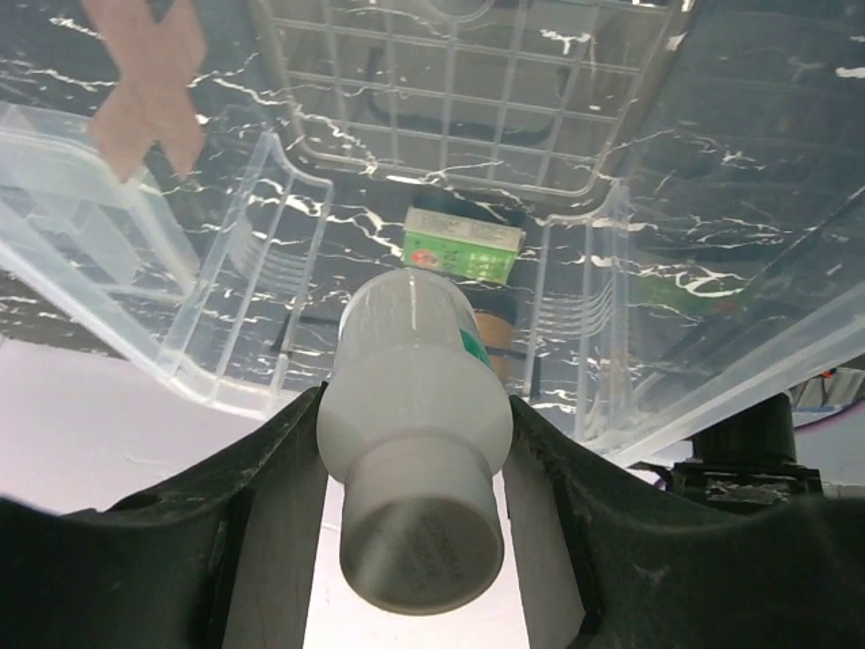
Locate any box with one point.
(230, 318)

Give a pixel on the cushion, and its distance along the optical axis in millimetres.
Cushion not found.

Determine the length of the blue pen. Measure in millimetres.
Not found.

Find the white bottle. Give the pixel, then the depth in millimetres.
(414, 433), 106 mm

